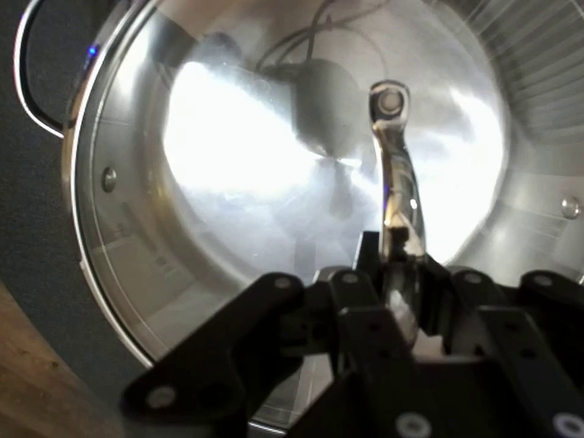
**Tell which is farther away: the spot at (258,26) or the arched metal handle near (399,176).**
The spot at (258,26)

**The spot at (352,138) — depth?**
Roughly 0.302 m

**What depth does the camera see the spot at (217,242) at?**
Roughly 0.318 m

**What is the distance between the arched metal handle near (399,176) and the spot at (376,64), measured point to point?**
Roughly 0.152 m

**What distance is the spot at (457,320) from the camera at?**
Roughly 0.129 m

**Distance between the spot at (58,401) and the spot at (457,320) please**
Roughly 1.645 m

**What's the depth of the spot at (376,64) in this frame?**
Roughly 0.282 m

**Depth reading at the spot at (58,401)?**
Roughly 1.455 m

